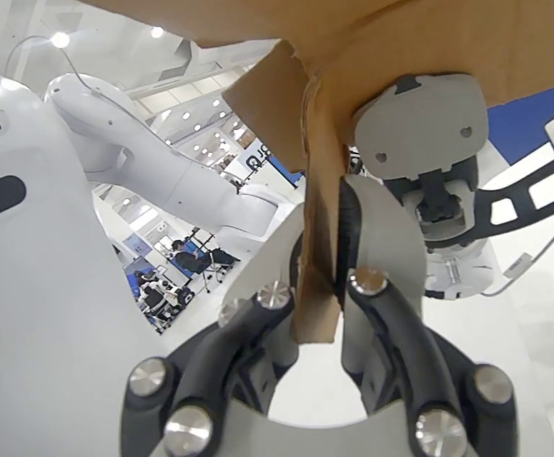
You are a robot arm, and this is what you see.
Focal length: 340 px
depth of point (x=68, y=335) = 31.3 centimeters.
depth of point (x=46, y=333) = 29.8 centimeters.
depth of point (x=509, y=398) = 6.1 centimeters.
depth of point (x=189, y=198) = 52.5 centimeters.
